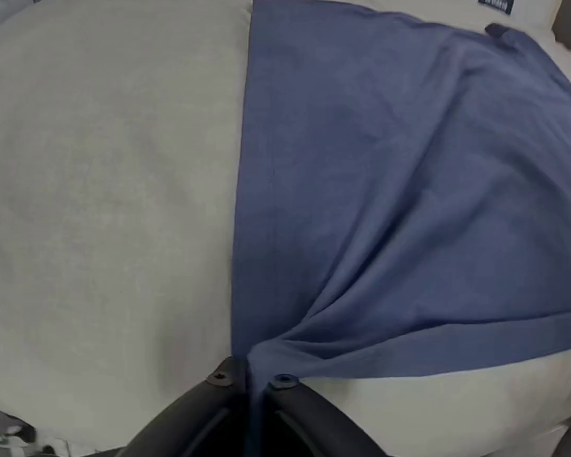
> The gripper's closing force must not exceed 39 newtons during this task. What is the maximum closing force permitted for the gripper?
The maximum permitted closing force is 39 newtons.
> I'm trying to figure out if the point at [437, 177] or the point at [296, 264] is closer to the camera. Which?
the point at [296, 264]
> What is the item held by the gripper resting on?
A pale, off-white surface
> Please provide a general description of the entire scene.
A dark two-fingered gripper at the bottom of the view is pinching the corner of a blue piece of fabric. The fabric is spread over a pale surface, with folds radiating from the gripped corner. A few partly visible items appear at the edges of the view.
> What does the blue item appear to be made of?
Woven fabric
